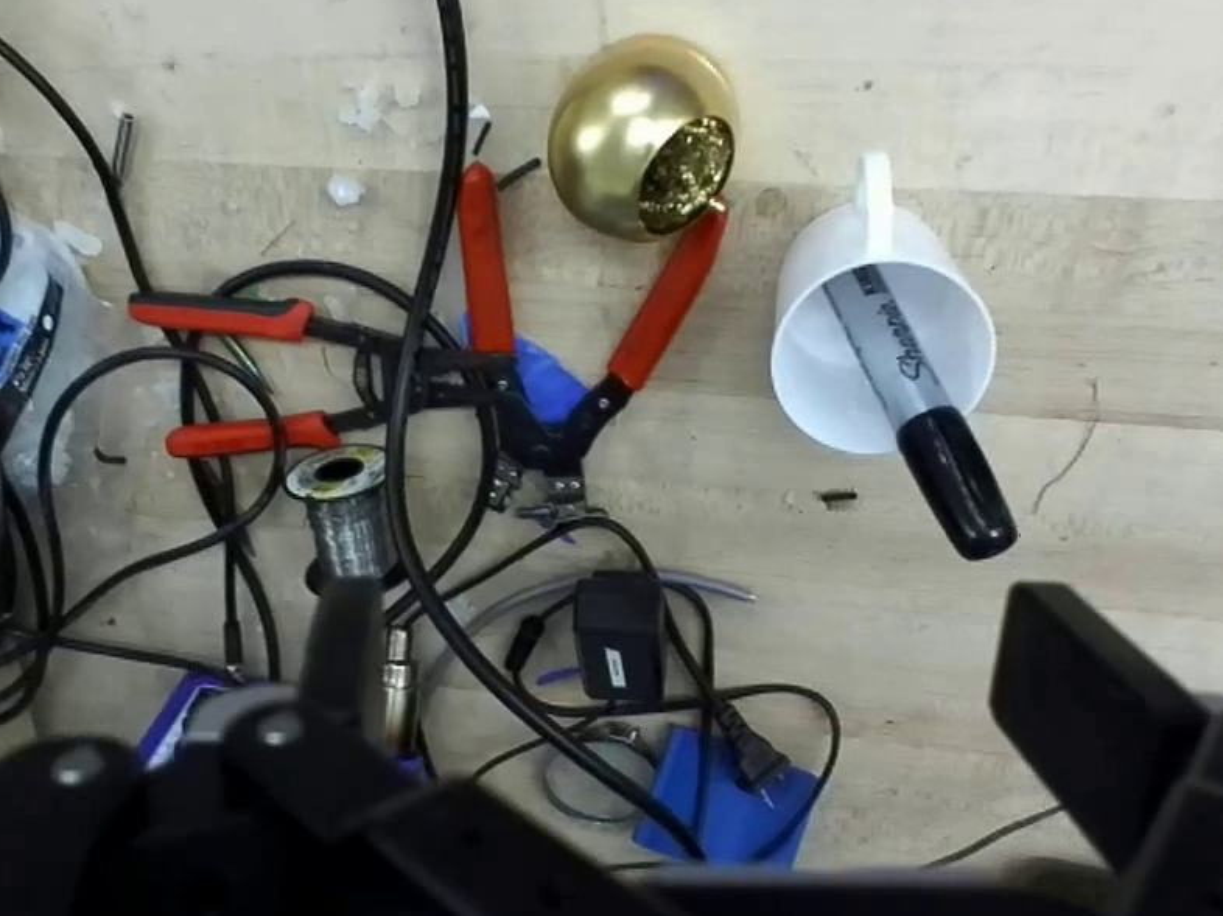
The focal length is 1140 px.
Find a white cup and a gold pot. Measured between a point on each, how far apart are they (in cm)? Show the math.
White cup: at (864, 234), depth ≈ 38.7 cm
Gold pot: at (641, 129), depth ≈ 38.4 cm
Offset across the image ≈ 8.3 cm
Depth offset = 38.7 − 38.4 = 0.3 cm
Distance = √(offset across the image² + depth offset²) = √(8.3² + 0.3²) = 8.3 cm
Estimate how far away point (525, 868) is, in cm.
8.7
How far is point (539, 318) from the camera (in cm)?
49.3
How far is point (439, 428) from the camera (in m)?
0.53
